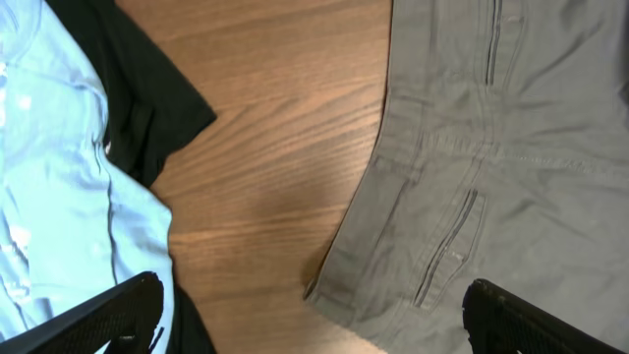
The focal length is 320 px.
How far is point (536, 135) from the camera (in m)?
0.32
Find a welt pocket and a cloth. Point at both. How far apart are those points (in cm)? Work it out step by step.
Welt pocket: at (450, 257), depth ≈ 32.3 cm
Cloth: at (489, 201), depth ≈ 32.2 cm
Gap in the image plane ≈ 6.9 cm
Depth gap = 32.3 - 32.2 = 0.1 cm
Straight-line distance = sqrt(gap in the image plane^2 + depth gap^2) = sqrt(6.9^2 + 0.1^2) = 6.9 cm
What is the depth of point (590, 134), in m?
0.32
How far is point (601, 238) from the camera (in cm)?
31.2
